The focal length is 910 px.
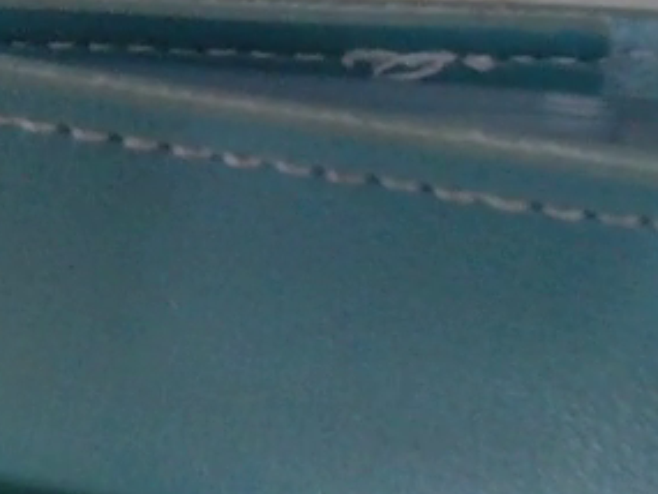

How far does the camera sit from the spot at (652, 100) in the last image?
The range from the camera to the spot at (652, 100) in the last image is 6 cm.
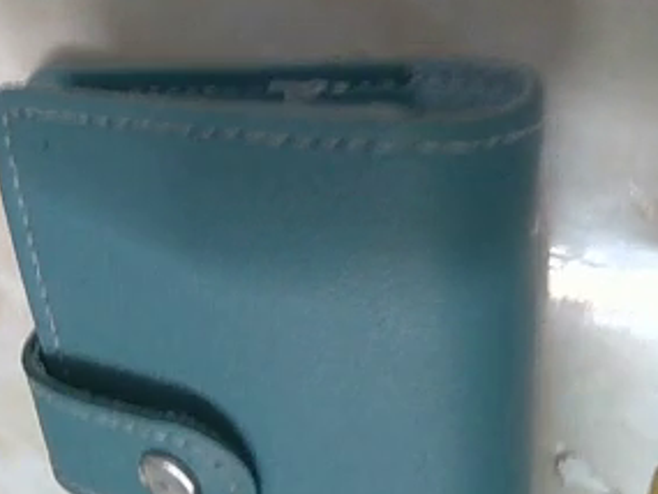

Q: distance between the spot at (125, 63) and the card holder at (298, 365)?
The Euclidean distance from the spot at (125, 63) to the card holder at (298, 365) measures 5 cm.
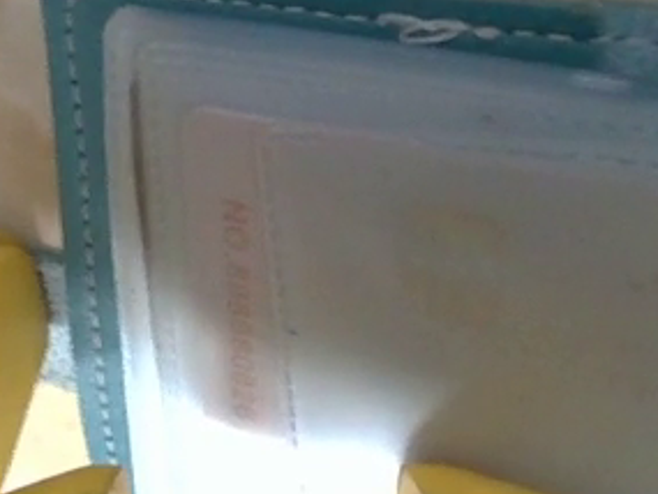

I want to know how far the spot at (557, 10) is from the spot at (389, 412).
Straight-line distance, the spot at (557, 10) to the spot at (389, 412): 4 cm.
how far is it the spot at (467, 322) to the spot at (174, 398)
Going straight from the spot at (467, 322) to the spot at (174, 398) covers 4 cm.
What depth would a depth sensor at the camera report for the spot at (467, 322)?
The z-distance from the camera to the spot at (467, 322) is 9 cm.
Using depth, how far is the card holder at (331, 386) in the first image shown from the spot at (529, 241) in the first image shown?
The estimated distance from the spot at (529, 241) in the first image shown to the card holder at (331, 386) in the first image shown is 2 cm.
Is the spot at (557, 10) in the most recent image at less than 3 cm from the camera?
No.
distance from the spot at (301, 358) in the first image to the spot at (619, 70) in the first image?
The vector from the spot at (301, 358) in the first image to the spot at (619, 70) in the first image has a length of 3 cm.
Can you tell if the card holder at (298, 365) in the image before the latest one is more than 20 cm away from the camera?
No.
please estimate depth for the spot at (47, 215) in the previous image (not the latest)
From the lens, the spot at (47, 215) in the previous image (not the latest) is about 12 cm away.
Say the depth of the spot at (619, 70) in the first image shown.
From where the picture was taken, the spot at (619, 70) in the first image shown is about 6 cm away.
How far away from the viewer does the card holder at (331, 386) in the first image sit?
The range from the camera to the card holder at (331, 386) in the first image is 6 cm.
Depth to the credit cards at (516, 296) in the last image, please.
The credit cards at (516, 296) in the last image appears at a camera distance of 9 cm.
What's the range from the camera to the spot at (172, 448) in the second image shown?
The distance between the lens and the spot at (172, 448) in the second image shown is 12 cm.
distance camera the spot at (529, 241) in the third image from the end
The z-distance from the camera to the spot at (529, 241) in the third image from the end is 5 cm.
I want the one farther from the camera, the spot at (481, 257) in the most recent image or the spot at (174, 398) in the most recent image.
Between the spot at (174, 398) in the most recent image and the spot at (481, 257) in the most recent image, the one that lies farther from the camera is the spot at (174, 398) in the most recent image.
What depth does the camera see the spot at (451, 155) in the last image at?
Along the camera's viewing axis, the spot at (451, 155) in the last image is 8 cm out.
